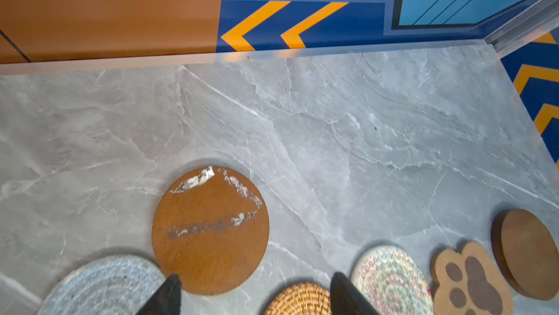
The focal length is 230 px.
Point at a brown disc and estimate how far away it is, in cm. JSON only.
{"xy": [212, 219], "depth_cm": 21.7}
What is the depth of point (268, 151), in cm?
26.2
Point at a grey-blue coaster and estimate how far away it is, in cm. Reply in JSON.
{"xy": [95, 301], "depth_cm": 18.3}
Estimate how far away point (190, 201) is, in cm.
21.6
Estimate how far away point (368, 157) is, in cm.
29.5
